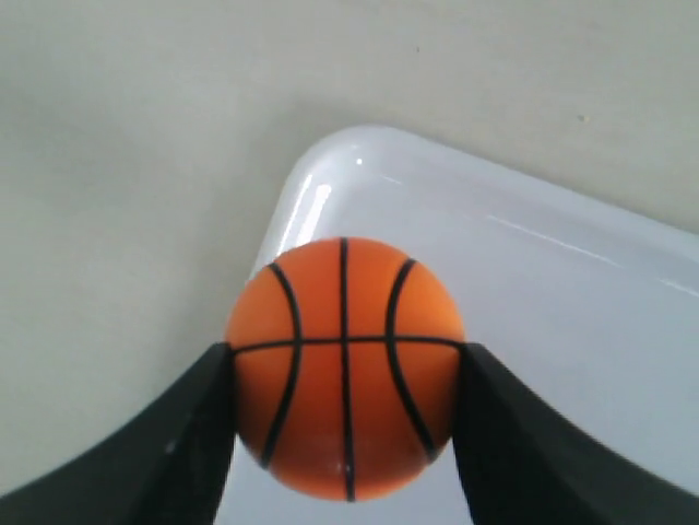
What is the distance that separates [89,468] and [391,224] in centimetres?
13.4

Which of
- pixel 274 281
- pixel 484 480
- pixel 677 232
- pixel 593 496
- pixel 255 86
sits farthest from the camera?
pixel 255 86

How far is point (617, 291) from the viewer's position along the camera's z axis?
0.174 m

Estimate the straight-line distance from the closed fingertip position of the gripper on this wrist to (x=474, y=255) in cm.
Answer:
8.1

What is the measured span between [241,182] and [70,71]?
0.087 metres

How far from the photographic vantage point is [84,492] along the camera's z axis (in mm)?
64

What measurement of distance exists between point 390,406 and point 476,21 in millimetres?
140

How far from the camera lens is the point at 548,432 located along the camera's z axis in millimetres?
82

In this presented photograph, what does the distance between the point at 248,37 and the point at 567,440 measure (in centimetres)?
17.6

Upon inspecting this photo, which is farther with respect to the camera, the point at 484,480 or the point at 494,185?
the point at 494,185

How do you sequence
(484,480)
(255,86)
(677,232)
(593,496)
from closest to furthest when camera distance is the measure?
(593,496), (484,480), (677,232), (255,86)

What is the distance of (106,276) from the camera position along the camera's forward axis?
0.214 meters

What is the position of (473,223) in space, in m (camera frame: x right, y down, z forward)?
(0.043, -0.006, 0.184)

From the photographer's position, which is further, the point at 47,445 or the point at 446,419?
the point at 47,445

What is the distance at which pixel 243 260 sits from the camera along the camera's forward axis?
20.2 centimetres

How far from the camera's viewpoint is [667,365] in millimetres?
171

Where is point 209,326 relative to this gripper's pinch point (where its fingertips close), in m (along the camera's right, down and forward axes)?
(-0.052, 0.001, 0.084)

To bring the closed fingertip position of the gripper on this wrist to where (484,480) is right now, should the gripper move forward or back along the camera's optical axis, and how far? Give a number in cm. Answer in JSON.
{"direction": "back", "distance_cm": 2.9}

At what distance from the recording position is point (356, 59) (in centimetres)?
19.4

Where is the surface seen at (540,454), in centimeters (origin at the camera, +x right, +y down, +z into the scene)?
(2.7, 3.0, 7.6)

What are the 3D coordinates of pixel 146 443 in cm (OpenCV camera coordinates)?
(-2.8, 2.9, 7.6)

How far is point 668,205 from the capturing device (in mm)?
171

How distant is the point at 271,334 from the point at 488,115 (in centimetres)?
11.7

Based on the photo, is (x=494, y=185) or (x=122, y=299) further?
(x=122, y=299)

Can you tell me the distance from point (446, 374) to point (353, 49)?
131mm

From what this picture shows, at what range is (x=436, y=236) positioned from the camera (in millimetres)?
186

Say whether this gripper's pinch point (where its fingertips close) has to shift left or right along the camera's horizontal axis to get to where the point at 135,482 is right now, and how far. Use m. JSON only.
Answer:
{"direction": "left", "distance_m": 0.025}
